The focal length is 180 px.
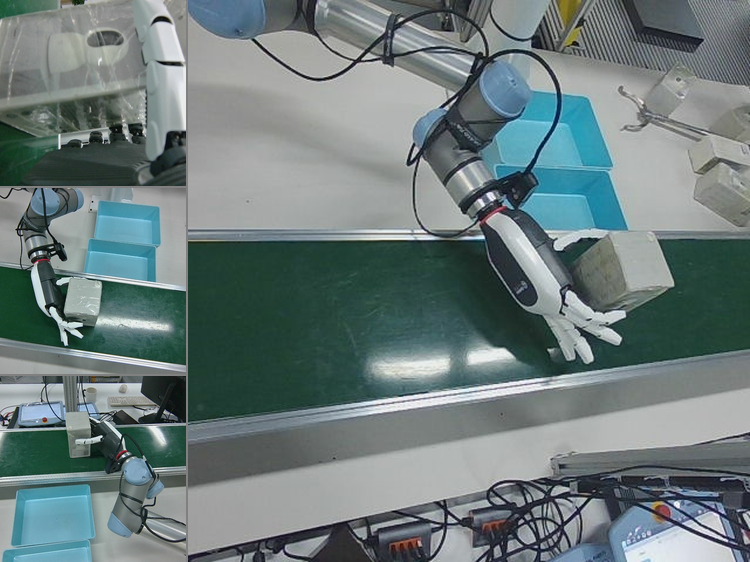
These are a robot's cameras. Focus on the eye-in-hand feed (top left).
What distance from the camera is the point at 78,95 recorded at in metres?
0.103

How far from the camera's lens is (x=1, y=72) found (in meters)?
0.116

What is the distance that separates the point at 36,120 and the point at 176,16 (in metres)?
0.123

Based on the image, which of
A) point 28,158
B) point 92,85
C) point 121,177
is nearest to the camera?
point 121,177

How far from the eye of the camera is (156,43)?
0.269 ft

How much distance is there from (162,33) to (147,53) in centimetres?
1.1

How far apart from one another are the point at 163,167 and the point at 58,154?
5.1cm

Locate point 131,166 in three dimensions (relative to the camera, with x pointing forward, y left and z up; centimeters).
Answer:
(7.7, -1.6, -3.2)

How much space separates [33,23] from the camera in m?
0.131

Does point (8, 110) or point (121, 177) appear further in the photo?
point (8, 110)

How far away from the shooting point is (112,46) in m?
0.110

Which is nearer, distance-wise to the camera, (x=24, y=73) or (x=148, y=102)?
(x=148, y=102)

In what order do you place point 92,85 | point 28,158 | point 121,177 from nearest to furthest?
point 121,177 → point 92,85 → point 28,158

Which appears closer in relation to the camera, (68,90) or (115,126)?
(68,90)

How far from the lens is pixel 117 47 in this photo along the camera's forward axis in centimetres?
10.9

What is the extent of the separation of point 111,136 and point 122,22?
0.109 metres

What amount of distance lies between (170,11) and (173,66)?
65 mm

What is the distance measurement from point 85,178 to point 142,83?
0.186 feet

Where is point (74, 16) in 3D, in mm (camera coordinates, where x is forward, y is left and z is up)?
(130, 13, 55)

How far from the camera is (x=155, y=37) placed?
0.273ft

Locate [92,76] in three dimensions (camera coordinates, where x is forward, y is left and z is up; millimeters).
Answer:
(105, 0, 10)

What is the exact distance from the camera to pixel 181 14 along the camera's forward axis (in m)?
0.120

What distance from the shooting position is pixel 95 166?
0.259ft
